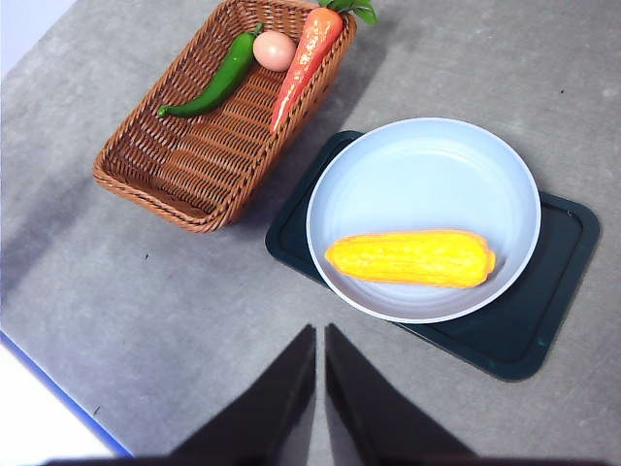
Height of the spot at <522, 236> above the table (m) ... 0.022
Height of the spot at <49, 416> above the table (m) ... 0.000
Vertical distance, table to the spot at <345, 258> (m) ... 0.042
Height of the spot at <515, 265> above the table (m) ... 0.027
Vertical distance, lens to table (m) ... 0.375
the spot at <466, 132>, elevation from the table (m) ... 0.029
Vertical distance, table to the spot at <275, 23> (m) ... 0.040
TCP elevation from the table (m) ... 0.256
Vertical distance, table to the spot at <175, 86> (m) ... 0.052
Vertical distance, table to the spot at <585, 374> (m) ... 0.000
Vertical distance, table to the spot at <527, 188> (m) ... 0.030
